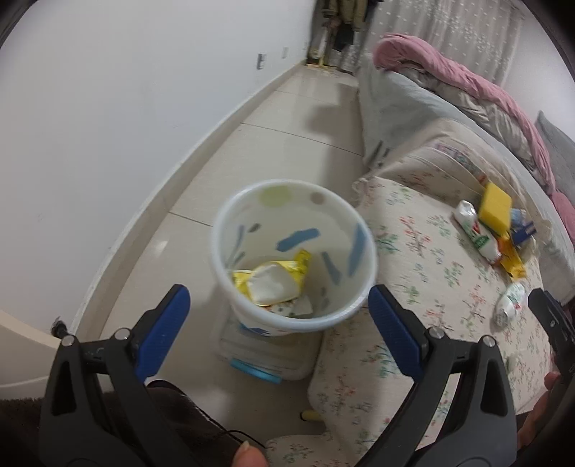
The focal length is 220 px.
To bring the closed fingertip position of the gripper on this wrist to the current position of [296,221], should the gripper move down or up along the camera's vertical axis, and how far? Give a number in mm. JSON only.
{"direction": "up", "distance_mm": 43}

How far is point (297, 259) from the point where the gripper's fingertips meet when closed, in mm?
222

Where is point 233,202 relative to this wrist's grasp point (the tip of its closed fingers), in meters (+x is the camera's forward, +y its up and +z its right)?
(0.117, 0.062, -0.050)

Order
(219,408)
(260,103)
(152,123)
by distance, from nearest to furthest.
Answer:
1. (219,408)
2. (152,123)
3. (260,103)

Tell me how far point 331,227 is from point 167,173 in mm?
487

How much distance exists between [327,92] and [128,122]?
155.1 cm

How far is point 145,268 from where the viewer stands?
1.605 ft

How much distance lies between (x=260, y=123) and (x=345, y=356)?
1.02 metres

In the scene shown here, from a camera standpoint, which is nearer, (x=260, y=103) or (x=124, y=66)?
(x=124, y=66)

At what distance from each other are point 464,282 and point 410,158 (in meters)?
0.20

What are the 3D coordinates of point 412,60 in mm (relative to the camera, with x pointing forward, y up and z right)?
(639, 740, 598)

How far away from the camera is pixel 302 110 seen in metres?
1.15

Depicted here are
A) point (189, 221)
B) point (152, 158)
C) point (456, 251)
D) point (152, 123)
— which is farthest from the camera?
point (189, 221)

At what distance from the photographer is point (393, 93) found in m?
0.56

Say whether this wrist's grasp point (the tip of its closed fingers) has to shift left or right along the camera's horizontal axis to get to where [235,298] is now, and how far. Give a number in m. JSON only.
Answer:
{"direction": "left", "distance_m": 0.037}

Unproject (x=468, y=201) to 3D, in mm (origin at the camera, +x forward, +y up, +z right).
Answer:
(286, 44, 341)

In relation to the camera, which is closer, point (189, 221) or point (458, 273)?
point (458, 273)

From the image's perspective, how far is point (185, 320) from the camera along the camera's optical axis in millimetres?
436

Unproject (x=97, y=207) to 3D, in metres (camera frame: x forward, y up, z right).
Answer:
(0.335, 0.038, -0.364)

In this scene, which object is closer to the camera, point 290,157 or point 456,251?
point 456,251

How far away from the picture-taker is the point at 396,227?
24.7 centimetres

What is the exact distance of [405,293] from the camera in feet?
0.64

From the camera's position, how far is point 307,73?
181.9cm

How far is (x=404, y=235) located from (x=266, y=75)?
3.961 feet

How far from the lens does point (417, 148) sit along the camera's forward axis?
30.3 cm

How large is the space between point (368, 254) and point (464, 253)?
177 millimetres

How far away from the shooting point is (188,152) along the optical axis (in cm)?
63.0
